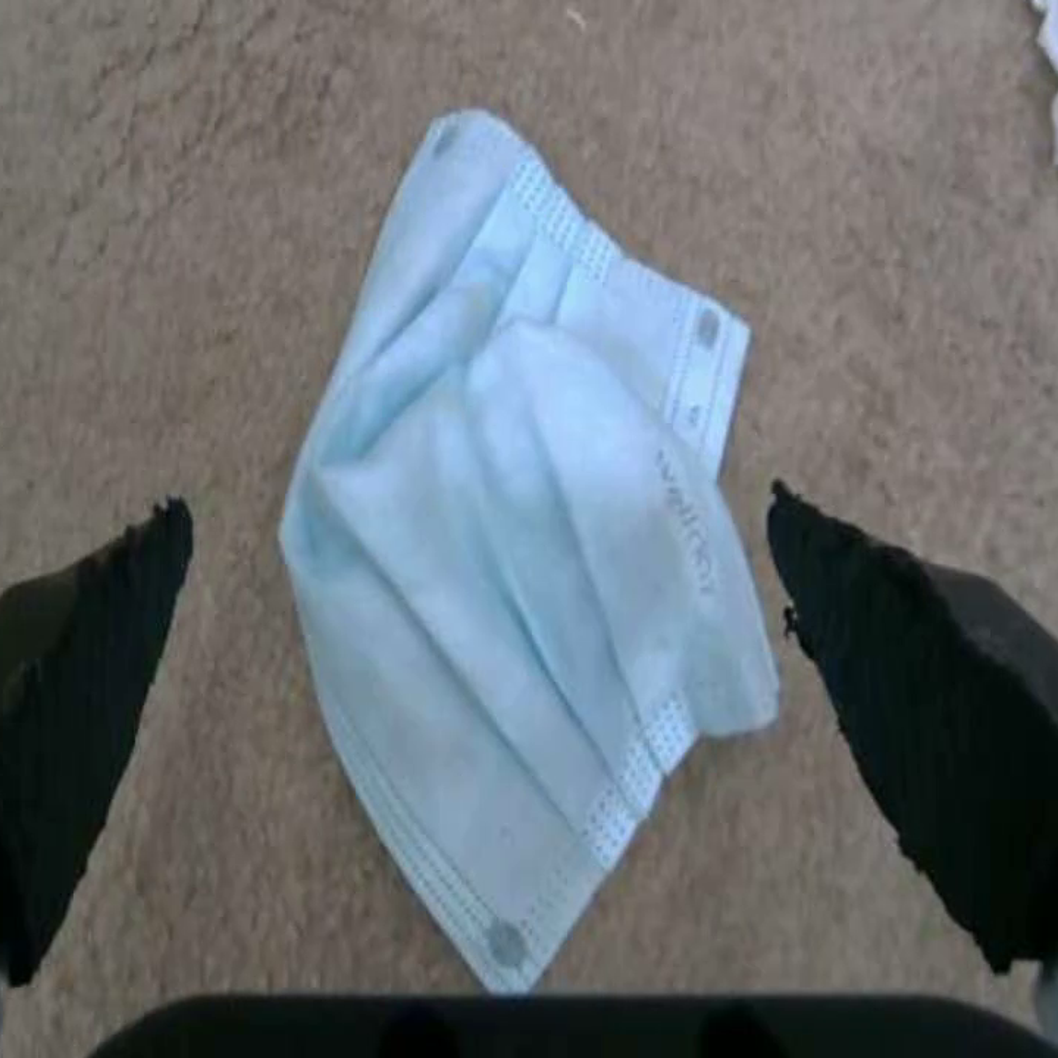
Can you tell whether the face mask at x=531, y=619 is broader than 200 mm?

No.

What's the camera depth reading for the face mask at x=531, y=619? Give it in mm.

137 mm.

